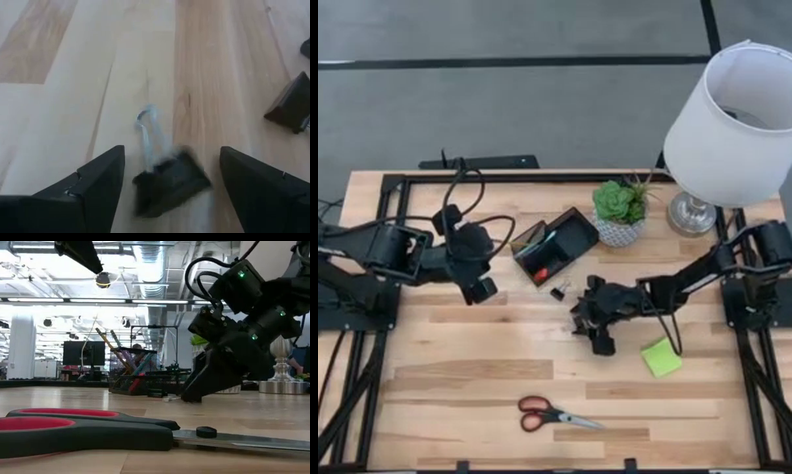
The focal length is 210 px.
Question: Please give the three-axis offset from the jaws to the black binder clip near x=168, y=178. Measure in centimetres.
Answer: 0.3 cm left, 0.4 cm down, 1.5 cm back.

